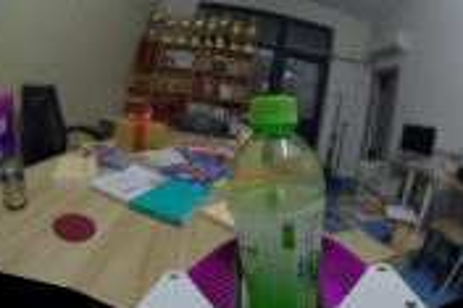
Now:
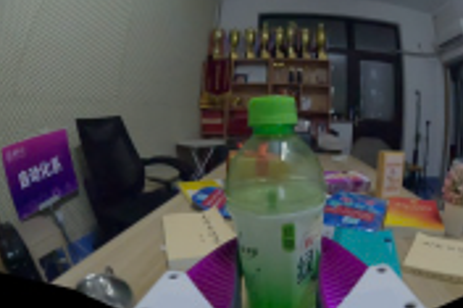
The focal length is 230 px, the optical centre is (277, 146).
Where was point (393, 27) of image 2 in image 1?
[327, 31]
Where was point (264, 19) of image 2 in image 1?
[203, 8]
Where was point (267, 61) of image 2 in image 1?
[195, 48]
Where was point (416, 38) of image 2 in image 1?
[349, 44]
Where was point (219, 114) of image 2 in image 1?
[144, 94]
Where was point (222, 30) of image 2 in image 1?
[161, 13]
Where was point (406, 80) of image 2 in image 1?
[330, 82]
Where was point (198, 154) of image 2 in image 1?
hidden
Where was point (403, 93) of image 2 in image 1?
[325, 94]
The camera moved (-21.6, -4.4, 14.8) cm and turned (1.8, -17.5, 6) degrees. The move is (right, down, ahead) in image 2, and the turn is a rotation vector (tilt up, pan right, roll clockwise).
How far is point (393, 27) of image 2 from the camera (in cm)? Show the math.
Same point in image 1: (327, 31)
Lens distortion: too large to triangulate
Depth by eye ≈ 309.6 cm
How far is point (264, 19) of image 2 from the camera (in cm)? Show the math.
Same point in image 1: (203, 8)
Lens distortion: too large to triangulate
Depth by eye ≈ 324.0 cm
